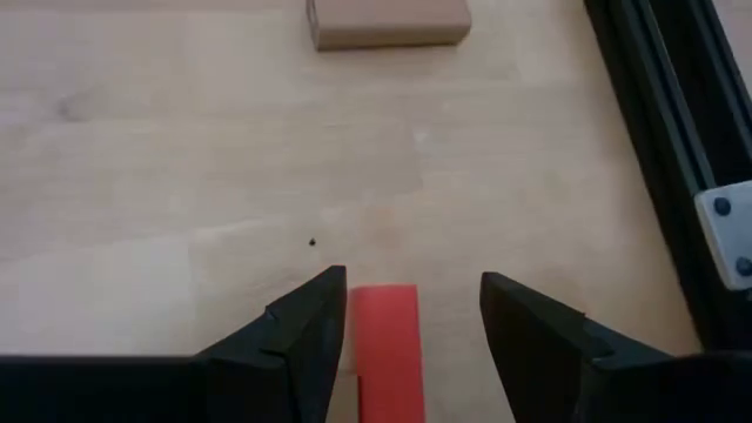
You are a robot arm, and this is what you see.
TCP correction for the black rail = Right 14 cm and up 3 cm.
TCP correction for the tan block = Left 1 cm and up 8 cm.
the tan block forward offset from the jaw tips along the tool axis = 11 cm.
